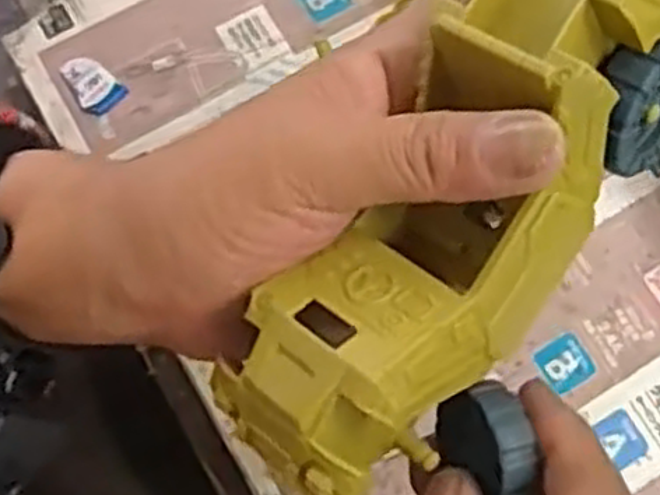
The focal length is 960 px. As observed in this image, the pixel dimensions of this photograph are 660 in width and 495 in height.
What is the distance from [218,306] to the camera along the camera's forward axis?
0.259m

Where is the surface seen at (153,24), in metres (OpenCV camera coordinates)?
(-0.076, -0.098, 0.434)

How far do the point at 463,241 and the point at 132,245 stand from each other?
3.53 inches

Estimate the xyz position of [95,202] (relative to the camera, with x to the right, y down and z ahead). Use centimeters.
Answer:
(-6.0, -1.2, 26.2)

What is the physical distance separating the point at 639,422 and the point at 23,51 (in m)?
0.303

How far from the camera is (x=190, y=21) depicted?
17.01 inches

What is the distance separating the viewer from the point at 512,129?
229 mm

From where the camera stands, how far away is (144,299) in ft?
0.857

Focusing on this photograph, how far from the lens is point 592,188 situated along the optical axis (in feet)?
0.798

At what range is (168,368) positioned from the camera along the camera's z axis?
0.401 meters

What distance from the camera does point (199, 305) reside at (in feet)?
0.852

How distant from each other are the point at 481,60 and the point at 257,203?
0.066m

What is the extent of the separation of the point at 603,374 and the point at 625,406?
0.015 meters

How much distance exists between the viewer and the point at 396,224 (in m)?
0.275

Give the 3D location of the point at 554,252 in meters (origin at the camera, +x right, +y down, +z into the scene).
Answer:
(0.060, 0.001, 0.251)

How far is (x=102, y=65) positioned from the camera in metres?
0.432
